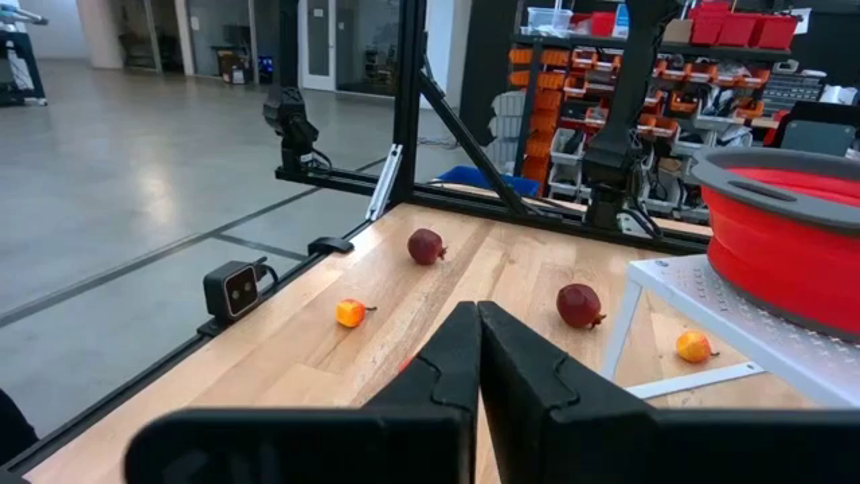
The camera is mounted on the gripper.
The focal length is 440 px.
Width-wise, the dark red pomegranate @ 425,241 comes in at 4.8cm.
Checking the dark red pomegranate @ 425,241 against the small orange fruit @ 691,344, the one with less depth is the small orange fruit.
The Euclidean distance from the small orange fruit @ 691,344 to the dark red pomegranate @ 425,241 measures 32.9cm.
